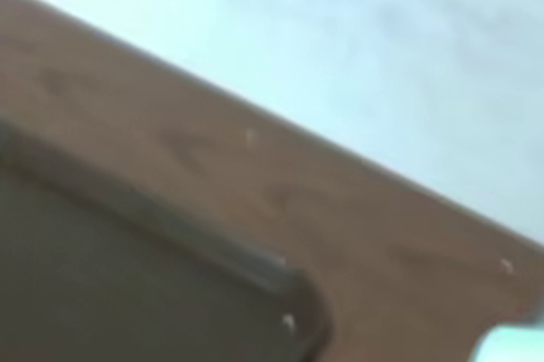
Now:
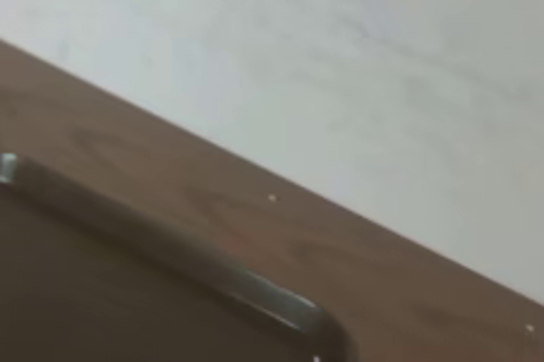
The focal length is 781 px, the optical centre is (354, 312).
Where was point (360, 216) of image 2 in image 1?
[341, 150]
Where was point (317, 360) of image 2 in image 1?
[289, 320]
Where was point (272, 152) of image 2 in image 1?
[249, 84]
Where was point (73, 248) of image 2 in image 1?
[47, 214]
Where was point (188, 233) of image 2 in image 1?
[163, 186]
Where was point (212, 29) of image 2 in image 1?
out of view
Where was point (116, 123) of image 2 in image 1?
[88, 60]
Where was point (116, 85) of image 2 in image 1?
[87, 15]
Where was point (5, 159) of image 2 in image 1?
out of view
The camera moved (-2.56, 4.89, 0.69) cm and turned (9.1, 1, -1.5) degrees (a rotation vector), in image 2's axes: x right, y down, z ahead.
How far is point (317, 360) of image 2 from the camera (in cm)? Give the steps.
Same point in image 1: (289, 320)
Lens distortion: small
With the camera's turn undone = (289, 320) rotated by (-9.1, -1, 1.5) degrees = (272, 443)
Shift in y = 443 − 360 = 83 px
Pixels from centre = 443 − 312 = 131 px
Depth = (focal length × move down − pixels from centre × move ahead) ÷ shift = (781 × 4.89 − 131 × 0.69) ÷ 83 = (3819.09 − 90.39) ÷ 83 = 3728.7 ÷ 83 = 44.9 cm
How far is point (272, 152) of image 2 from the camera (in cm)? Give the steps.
Same point in image 1: (249, 84)
Lens distortion: small
With the camera's turn undone = (249, 84) rotated by (-9.1, -1, 1.5) degrees = (243, 211)
Shift in y = 211 − 152 = 59 px
Pixels from centre = 211 − 312 = -101 px
Depth = (focal length × move down − pixels from centre × move ahead) ÷ shift = (781 × 4.89 − (-101) × 0.69) ÷ 59 = (3819.09 − (-69.69)) ÷ 59 = 3888.78 ÷ 59 = 65.9 cm
